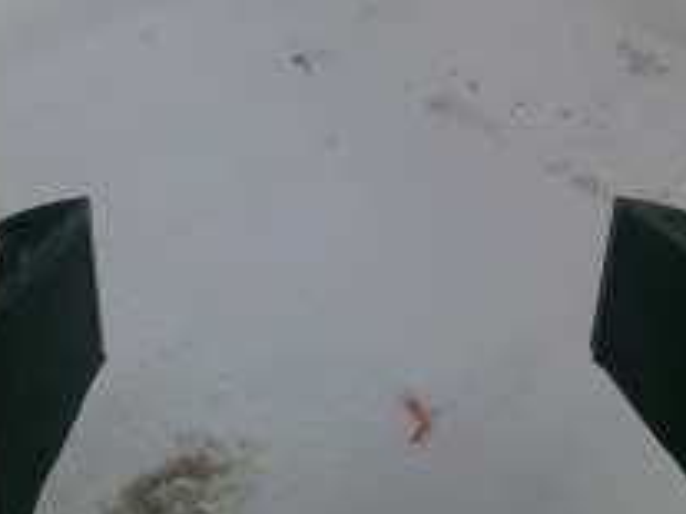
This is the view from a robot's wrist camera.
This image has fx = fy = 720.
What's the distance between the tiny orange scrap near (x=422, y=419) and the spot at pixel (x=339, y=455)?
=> Best guess: 20 millimeters.
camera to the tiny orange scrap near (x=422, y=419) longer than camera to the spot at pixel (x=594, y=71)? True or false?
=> False
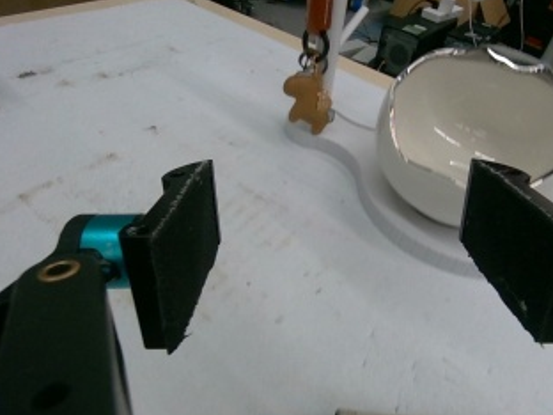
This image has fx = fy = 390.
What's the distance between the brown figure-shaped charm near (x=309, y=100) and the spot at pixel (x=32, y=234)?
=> Best guess: 225 millimeters.
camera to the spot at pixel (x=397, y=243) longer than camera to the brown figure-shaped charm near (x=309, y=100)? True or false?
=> False
